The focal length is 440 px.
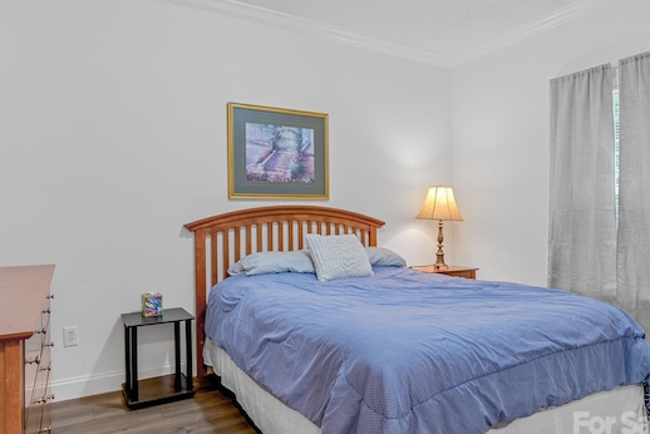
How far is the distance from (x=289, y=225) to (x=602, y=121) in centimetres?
238

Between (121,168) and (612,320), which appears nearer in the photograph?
(612,320)

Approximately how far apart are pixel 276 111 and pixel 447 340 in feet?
8.06

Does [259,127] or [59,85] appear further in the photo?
[259,127]

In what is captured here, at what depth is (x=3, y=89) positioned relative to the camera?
2496 millimetres

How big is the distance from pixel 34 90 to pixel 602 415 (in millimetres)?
3380

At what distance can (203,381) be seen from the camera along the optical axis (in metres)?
2.92

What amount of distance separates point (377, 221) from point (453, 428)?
8.59ft

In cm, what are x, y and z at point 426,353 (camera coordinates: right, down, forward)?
(32, 43, 141)

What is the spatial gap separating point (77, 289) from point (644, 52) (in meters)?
3.99

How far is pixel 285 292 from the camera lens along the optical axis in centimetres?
242

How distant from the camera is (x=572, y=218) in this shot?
340 cm

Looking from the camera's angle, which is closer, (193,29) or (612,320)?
(612,320)

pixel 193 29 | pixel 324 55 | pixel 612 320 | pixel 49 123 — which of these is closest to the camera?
pixel 612 320

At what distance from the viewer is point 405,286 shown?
8.69ft

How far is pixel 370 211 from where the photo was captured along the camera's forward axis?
13.1 ft

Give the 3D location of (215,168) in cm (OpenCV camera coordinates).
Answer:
(-81, -35, 319)

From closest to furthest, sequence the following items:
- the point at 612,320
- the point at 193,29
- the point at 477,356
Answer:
the point at 477,356
the point at 612,320
the point at 193,29

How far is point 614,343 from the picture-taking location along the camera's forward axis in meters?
1.94

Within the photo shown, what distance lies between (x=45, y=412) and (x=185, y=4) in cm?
267

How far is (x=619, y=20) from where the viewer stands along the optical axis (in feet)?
10.5

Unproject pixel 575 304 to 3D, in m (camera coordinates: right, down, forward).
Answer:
(1.11, 0.39, 2.02)

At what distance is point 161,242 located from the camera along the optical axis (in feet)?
9.69
